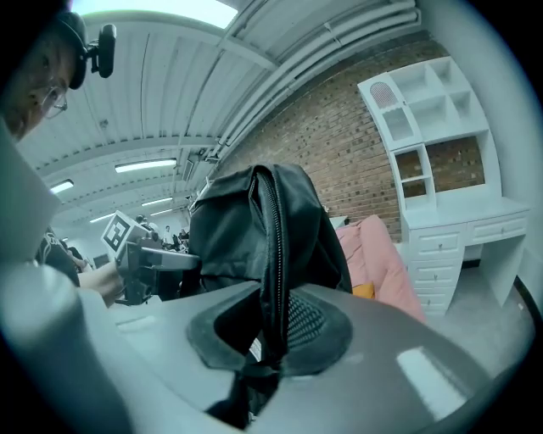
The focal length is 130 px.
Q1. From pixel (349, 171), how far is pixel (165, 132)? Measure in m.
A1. 2.91m.

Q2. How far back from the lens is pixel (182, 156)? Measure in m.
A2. 2.62m.

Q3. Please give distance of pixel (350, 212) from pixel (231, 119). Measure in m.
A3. 2.51m.

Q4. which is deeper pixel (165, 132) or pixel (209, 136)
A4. Pixel (209, 136).

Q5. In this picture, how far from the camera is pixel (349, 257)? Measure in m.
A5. 0.63m.

